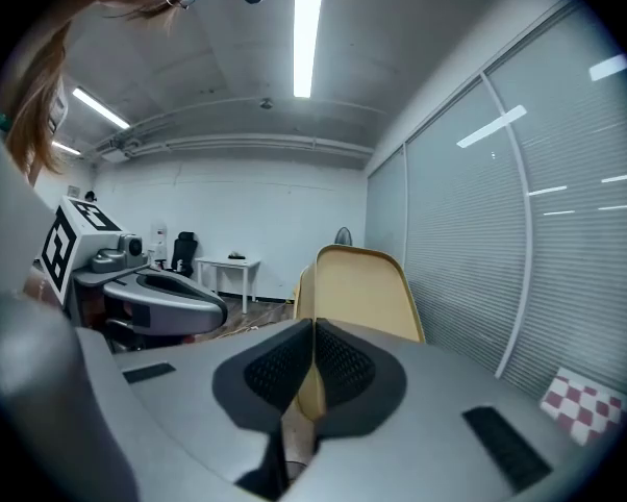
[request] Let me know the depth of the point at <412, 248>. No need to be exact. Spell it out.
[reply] Four feet.
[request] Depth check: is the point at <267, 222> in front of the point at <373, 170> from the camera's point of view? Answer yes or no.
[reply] No.
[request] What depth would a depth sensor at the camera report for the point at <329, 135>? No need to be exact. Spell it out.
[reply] Eight feet.
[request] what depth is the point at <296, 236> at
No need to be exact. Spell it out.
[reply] Nine feet.
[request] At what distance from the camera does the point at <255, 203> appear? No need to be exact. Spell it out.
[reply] Eight feet.
